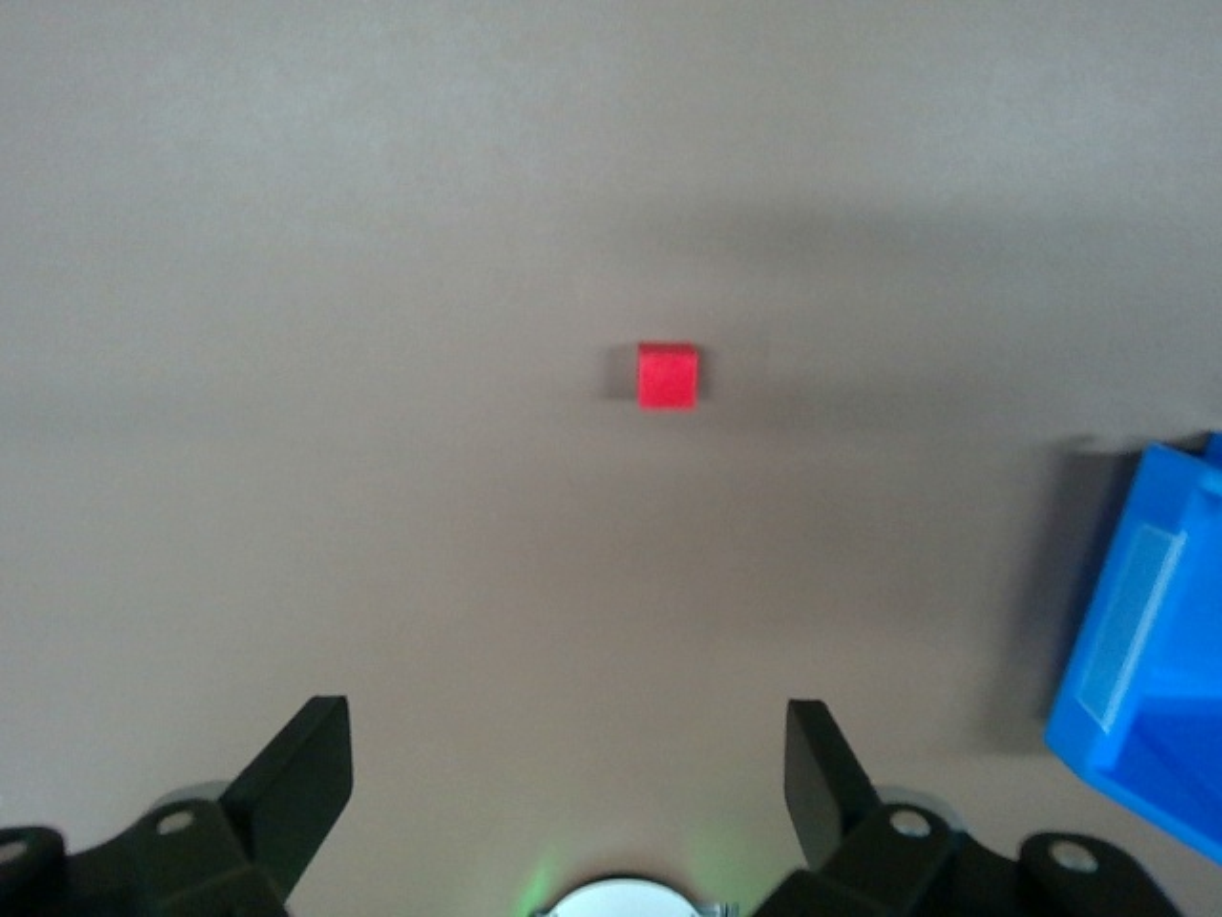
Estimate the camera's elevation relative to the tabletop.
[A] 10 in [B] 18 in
B
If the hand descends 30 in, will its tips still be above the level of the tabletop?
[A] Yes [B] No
B
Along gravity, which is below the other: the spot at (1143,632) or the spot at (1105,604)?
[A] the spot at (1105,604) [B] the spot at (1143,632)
A
